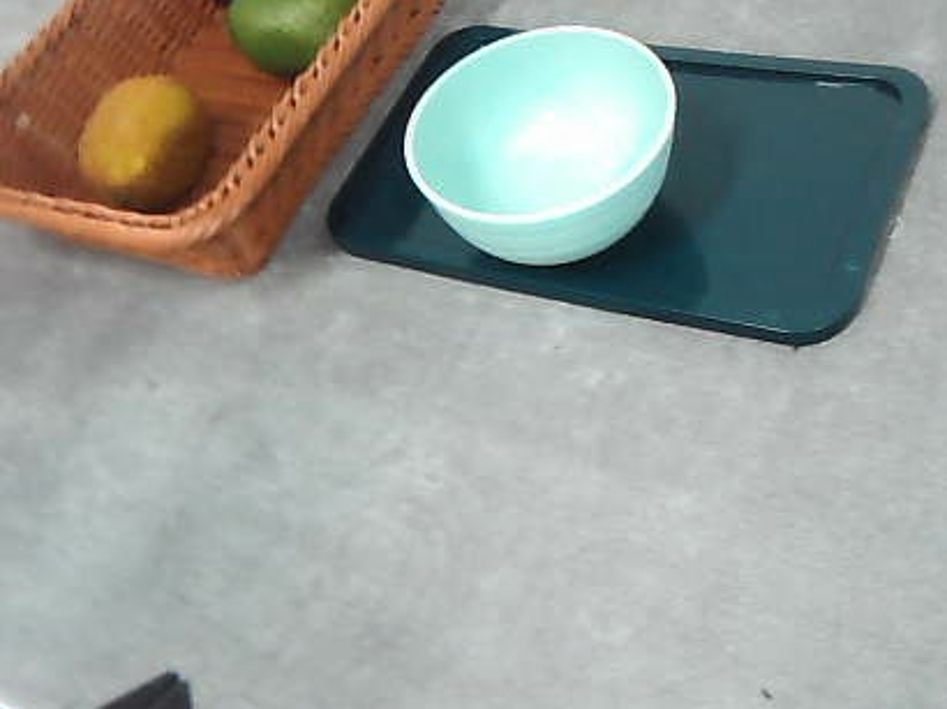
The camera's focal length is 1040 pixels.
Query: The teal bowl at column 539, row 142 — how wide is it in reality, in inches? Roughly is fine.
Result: 5
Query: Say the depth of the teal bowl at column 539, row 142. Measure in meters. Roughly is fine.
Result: 0.50
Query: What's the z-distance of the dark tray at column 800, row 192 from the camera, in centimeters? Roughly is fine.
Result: 47
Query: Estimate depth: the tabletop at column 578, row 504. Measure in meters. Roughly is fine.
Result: 0.42
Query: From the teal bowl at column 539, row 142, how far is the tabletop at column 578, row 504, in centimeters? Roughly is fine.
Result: 19
